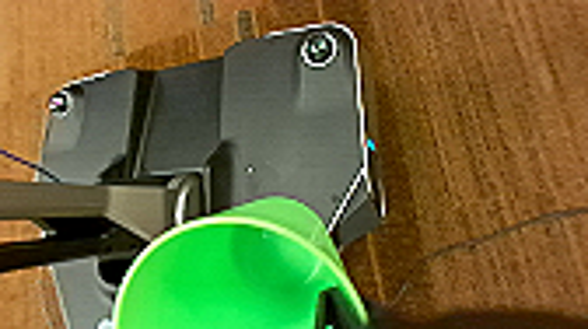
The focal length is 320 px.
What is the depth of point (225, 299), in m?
0.17
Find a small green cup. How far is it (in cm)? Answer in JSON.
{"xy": [236, 271], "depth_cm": 18.0}
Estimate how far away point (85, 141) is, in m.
0.60
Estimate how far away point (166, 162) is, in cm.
55.5
